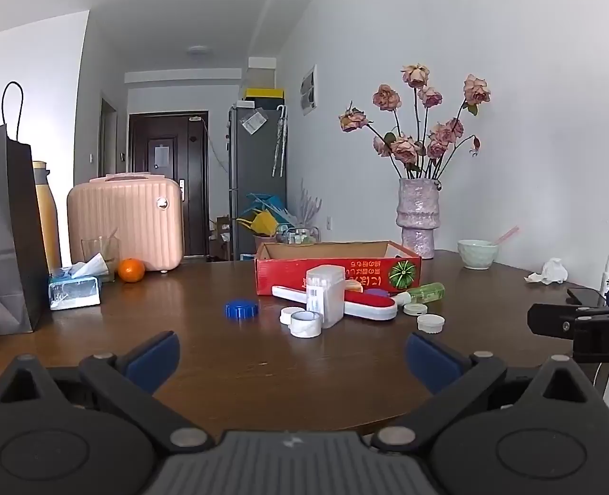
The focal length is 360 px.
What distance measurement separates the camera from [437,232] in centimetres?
124.0

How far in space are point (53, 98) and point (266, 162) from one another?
2.127 meters

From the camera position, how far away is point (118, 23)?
8.527 feet

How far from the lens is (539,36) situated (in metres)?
0.665

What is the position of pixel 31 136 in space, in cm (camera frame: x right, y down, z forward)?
(-232.0, -94.4, 225.8)

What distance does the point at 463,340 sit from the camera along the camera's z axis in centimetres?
44.1

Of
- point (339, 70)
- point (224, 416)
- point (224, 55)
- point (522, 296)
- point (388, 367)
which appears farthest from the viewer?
point (224, 55)

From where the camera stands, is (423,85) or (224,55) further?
(224,55)

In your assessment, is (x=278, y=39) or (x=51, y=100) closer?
(x=51, y=100)

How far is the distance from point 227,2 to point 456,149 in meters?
2.607

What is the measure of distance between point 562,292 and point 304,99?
2.506 metres

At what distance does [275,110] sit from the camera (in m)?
3.319

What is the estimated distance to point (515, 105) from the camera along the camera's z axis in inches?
32.00

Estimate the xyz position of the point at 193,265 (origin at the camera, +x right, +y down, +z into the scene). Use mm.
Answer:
(-296, 48, 923)

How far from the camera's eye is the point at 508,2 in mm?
722

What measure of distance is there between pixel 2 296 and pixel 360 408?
1.709ft

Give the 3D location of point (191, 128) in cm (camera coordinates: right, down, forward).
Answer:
(-158.9, -168.6, 467.9)

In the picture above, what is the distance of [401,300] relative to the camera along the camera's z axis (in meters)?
0.572

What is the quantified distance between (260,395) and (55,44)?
3427 mm

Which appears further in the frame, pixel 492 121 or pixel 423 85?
pixel 492 121

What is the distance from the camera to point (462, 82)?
101.7 centimetres

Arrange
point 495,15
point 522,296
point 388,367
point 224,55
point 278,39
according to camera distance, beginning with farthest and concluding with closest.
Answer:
point 224,55 → point 278,39 → point 495,15 → point 522,296 → point 388,367

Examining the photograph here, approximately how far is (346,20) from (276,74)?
2.034 meters
